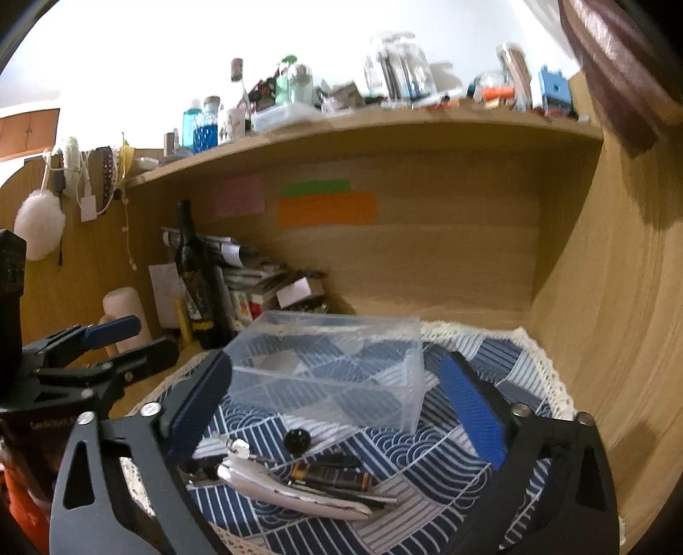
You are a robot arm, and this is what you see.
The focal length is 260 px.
<question>If you measured from the camera, would the spot at (457, 386) or the spot at (428, 475) be closer?</question>
<answer>The spot at (457, 386), it seems.</answer>
<question>What is the direct line distance between the spot at (381, 211) and the spot at (125, 271)?</question>
<answer>They're about 52.6 centimeters apart.</answer>
<question>please estimate depth for the spot at (381, 211)</question>
<answer>46.6 centimeters from the camera.</answer>
